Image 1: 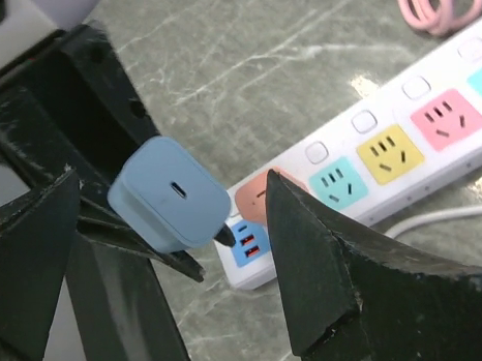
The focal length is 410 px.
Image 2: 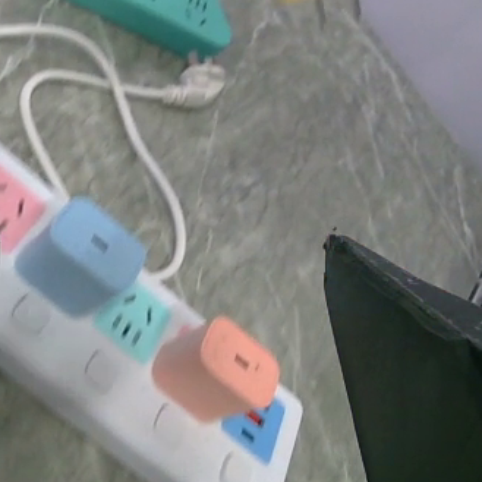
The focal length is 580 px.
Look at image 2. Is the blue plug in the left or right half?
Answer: Left
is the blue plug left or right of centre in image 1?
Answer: Left
